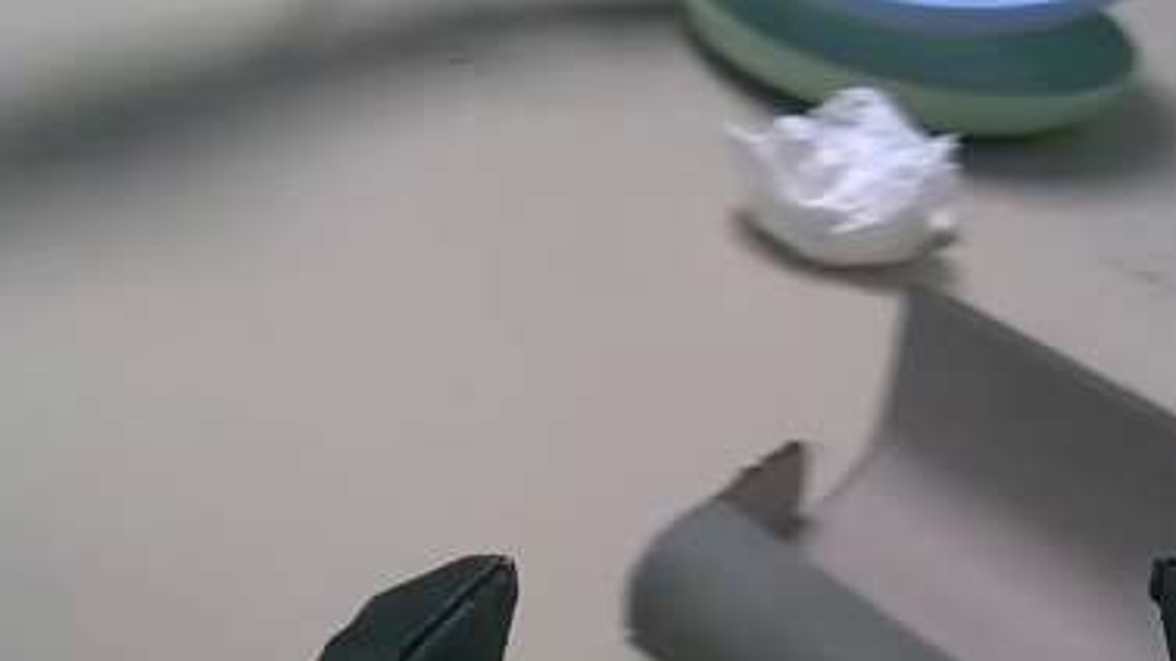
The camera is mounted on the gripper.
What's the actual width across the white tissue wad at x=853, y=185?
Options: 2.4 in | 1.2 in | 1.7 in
2.4 in

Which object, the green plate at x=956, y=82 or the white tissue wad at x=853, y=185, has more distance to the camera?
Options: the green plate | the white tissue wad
the green plate

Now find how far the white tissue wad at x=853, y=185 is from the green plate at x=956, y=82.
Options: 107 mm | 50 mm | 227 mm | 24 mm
107 mm

